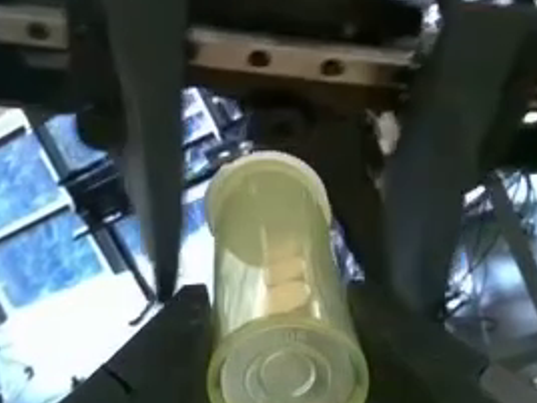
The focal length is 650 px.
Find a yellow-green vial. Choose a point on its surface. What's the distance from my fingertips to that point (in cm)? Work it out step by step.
Where the fingertips would meet: at (271, 316), depth ≈ 11.0 cm
Yellow-green vial: at (283, 301), depth ≈ 9.3 cm
Ahead = object depth - fingertip depth = 9.3 - 11.0 = -1.7 cm
Right of the fingertips ≈ 0.0 cm
Down from the fingertips ≈ -0.5 cm
Straight-line distance = sqrt(ahead^2 + right^2 + down^2) = sqrt((-1.7)^2 + 0.0^2 + (-0.5)^2) = 1.8 cm
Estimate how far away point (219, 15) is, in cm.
17.4
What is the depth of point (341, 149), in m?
0.193
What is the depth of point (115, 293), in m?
4.912
